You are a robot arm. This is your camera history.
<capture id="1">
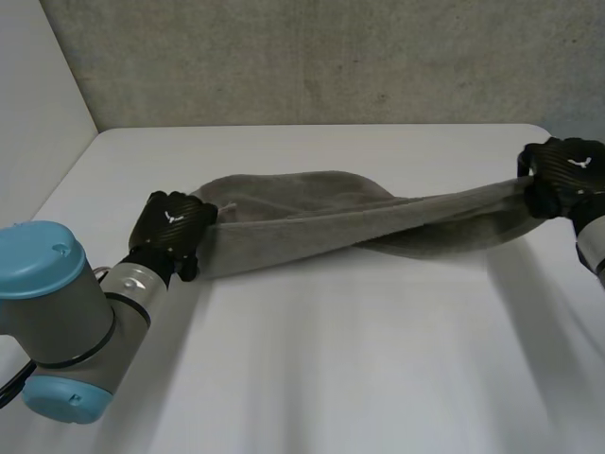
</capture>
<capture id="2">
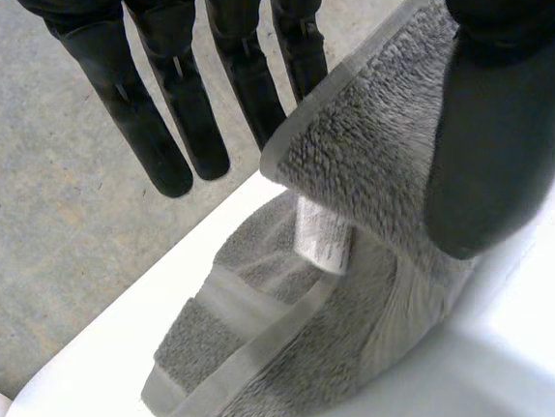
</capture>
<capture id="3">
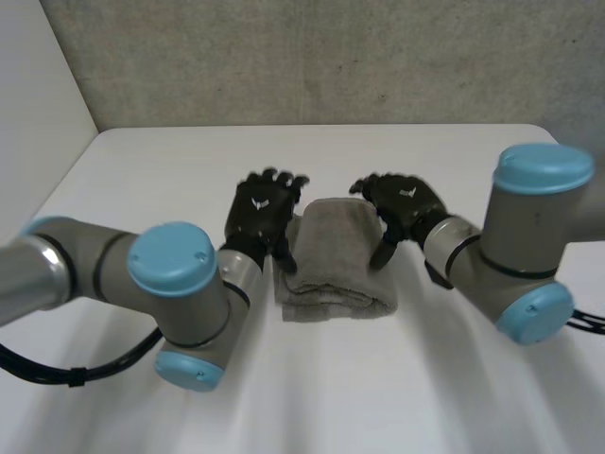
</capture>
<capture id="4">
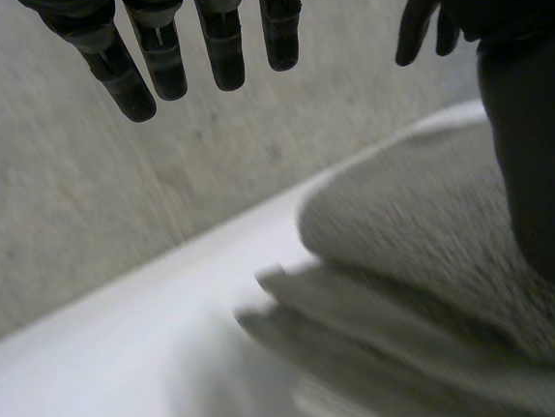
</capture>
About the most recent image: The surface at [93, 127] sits 0.559 metres from the camera.
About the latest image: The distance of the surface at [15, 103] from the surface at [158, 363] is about 0.431 metres.
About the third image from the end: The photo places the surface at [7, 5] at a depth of 0.536 metres.
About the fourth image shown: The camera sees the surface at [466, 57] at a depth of 0.885 metres.
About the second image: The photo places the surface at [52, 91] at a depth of 0.567 metres.
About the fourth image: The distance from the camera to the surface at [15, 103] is 0.519 metres.
